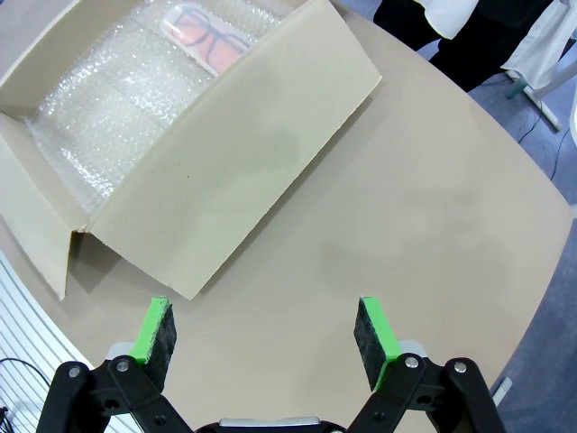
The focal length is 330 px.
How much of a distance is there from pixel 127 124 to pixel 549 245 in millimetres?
601

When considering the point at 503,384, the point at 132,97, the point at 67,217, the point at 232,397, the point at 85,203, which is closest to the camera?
the point at 67,217

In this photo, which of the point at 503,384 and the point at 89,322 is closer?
the point at 89,322

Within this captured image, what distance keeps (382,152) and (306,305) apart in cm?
19.8

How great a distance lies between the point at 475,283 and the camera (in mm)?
355

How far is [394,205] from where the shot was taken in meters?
0.36

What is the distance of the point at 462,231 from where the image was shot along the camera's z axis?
36.2cm

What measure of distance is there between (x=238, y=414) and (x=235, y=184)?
0.26m

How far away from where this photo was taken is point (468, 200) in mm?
368

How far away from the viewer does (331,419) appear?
32.7 centimetres

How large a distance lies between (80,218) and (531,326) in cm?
169.6

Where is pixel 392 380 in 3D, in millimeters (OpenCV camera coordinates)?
(29, 45, 82)

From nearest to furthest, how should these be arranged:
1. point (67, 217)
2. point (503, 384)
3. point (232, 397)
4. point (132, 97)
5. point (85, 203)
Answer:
point (67, 217)
point (85, 203)
point (232, 397)
point (132, 97)
point (503, 384)

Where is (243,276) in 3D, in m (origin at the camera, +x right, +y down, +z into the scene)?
(-0.049, 0.058, 0.345)

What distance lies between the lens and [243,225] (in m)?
0.32

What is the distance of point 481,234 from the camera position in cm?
36.3

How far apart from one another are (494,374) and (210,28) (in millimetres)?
580

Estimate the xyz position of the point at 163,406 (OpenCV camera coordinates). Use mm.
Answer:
(-32, 47, 70)

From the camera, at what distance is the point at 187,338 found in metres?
0.34

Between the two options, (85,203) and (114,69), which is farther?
(114,69)

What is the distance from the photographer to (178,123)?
26.7 centimetres

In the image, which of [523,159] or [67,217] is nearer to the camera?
[67,217]

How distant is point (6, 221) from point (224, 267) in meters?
0.30
